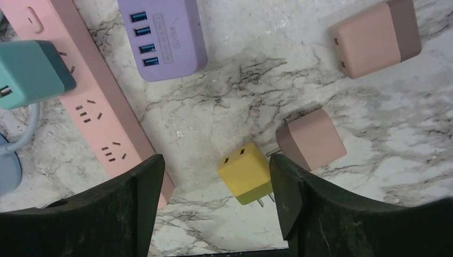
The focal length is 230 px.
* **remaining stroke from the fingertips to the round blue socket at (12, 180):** 4.7 cm.
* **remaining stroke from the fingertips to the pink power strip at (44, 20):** 9.7 cm.
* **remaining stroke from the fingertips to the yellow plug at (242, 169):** 2.3 cm.
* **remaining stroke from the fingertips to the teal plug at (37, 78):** 5.1 cm.
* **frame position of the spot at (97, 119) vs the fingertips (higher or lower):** Higher.
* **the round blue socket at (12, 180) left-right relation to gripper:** Left.
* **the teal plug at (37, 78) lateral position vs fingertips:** 12.7 cm left.
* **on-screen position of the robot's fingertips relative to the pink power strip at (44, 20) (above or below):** Below.
